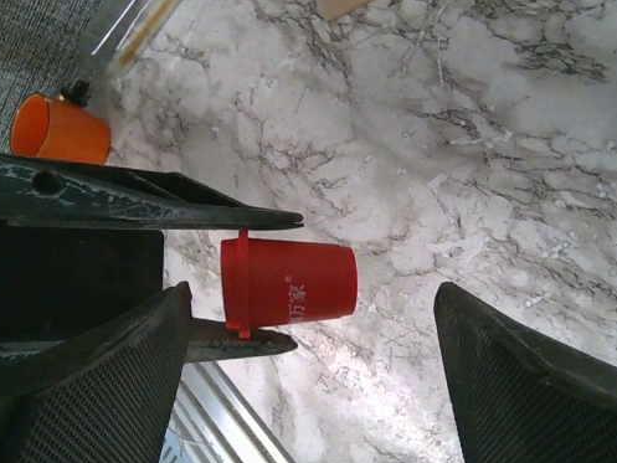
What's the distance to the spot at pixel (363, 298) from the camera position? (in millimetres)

401

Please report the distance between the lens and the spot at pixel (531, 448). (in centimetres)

8.0

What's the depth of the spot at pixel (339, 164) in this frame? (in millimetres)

433

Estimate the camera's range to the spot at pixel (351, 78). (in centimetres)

43.9

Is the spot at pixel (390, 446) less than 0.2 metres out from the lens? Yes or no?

No.

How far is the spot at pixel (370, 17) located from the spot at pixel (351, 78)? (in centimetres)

5.7

